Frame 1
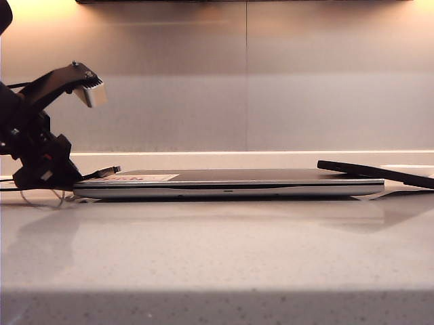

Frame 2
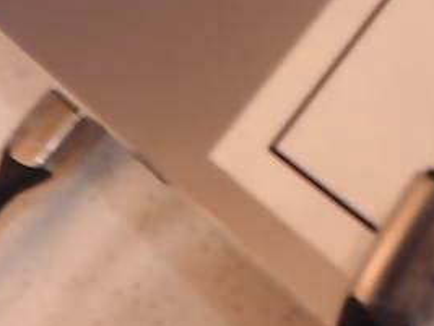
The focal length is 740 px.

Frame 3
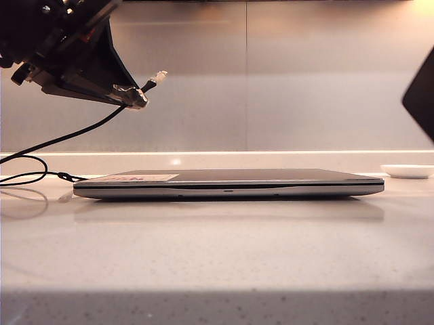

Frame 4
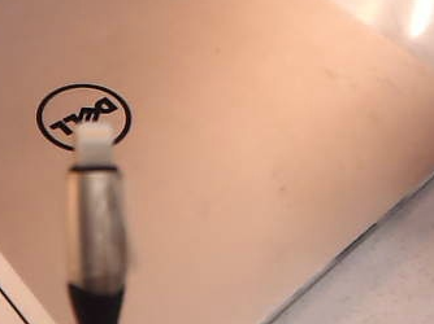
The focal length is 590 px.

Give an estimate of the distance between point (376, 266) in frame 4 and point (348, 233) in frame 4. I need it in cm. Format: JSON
{"estimate_cm": 2.9}
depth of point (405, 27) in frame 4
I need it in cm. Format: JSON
{"estimate_cm": 36.9}
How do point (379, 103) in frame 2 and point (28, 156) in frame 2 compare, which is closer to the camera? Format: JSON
{"estimate": "point (379, 103) in frame 2"}
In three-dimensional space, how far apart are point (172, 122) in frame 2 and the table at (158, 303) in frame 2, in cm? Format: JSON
{"estimate_cm": 3.7}
